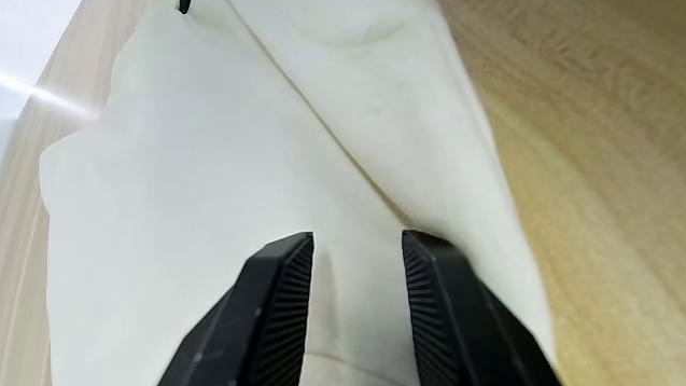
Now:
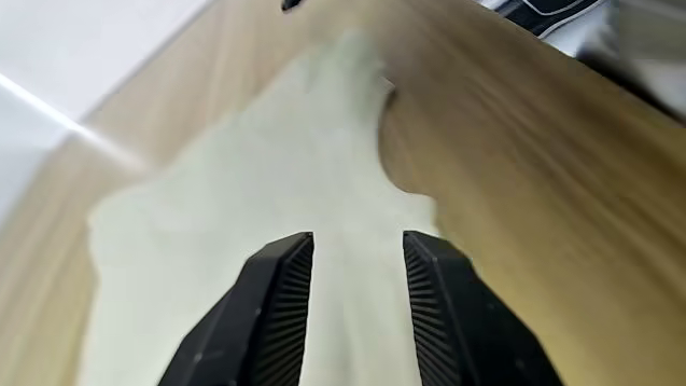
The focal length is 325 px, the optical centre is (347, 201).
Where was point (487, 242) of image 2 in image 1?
[544, 74]
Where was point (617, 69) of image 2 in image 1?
out of view
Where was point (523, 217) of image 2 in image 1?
[605, 18]
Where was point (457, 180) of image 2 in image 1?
out of view
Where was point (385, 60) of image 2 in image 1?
out of view
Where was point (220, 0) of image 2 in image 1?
out of view
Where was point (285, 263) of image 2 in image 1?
on the gripper
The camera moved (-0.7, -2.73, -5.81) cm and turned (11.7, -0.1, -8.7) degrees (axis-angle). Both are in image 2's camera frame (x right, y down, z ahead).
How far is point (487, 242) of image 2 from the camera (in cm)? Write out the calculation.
Match in image 1: (544, 74)
Lens distortion: small
Without the rotation = (544, 74) rotated by (-11.7, 0.1, 8.7) degrees = (547, 175)
Disparity in y = 175 - 242 = -67 px
Pixels from centre = 175 - 201 = -26 px
Depth = (focal length * move down - pixels from centre * move ahead) / disparity = (325 * (-2.73) - (-26) * (-5.81)) / (-67) = (-887.25 - 151.06) / (-67) = -1038.31 / (-67) = 15.5 cm
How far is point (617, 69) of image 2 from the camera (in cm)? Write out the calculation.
Match in image 1: out of view, so can't triangulate
Estimated depth: about 16.4 cm
